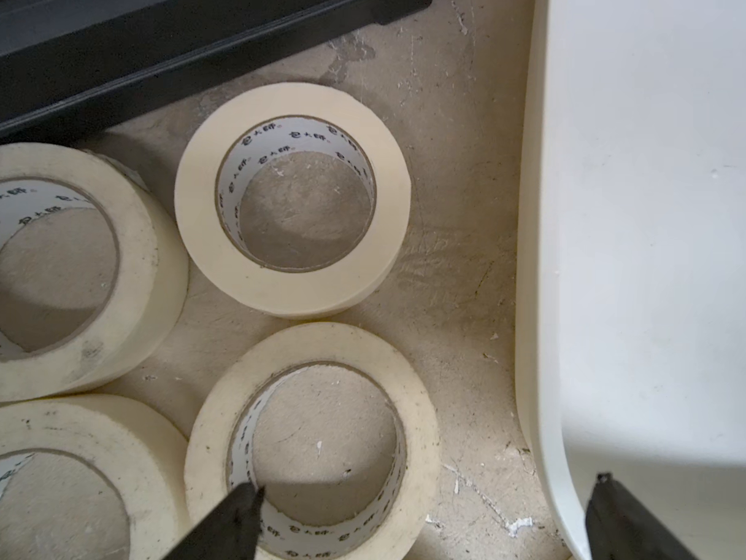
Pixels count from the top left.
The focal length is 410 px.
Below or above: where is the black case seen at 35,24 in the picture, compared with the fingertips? Above
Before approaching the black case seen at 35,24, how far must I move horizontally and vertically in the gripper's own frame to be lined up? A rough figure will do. Left: 16 cm, then up: 10 cm
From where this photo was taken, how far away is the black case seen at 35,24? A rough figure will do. 17 cm
